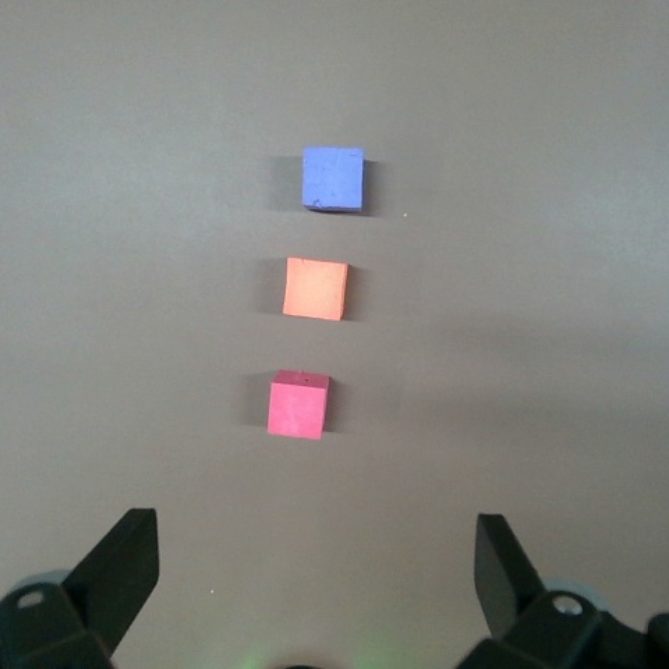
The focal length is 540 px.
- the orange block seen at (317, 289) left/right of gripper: Left.
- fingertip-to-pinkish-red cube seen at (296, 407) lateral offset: Left: 5.1 cm.
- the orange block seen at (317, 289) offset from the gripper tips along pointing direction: 42.2 cm.
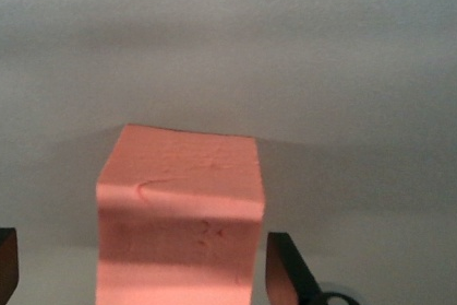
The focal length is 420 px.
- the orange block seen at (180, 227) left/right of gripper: Right.
